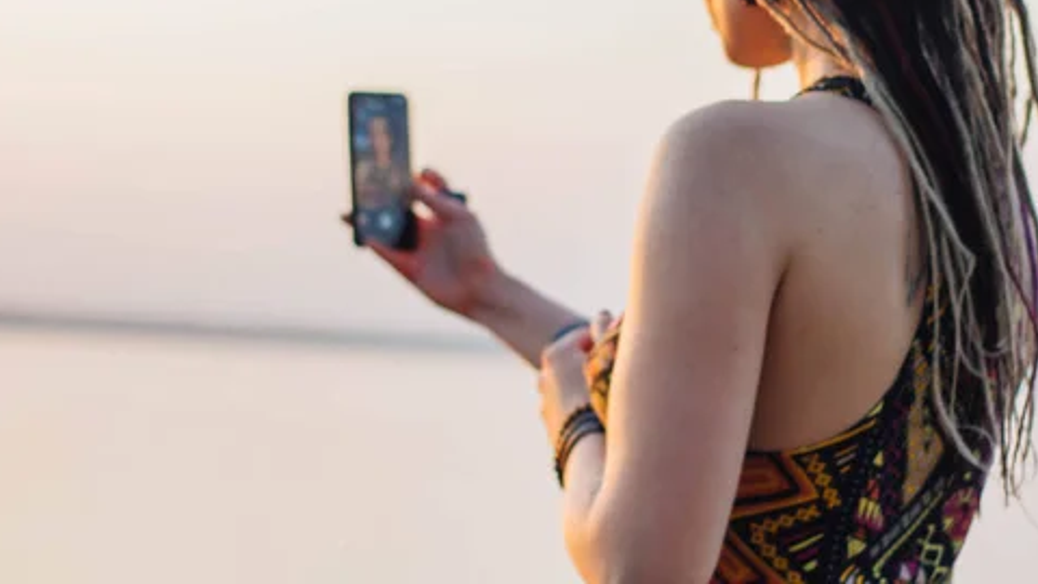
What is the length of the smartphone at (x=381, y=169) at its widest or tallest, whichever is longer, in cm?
14.2 cm

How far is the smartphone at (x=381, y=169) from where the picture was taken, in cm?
244.6 cm

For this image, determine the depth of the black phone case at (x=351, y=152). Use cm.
244.3 cm

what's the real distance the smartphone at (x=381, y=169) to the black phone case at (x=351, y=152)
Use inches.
1.3 in

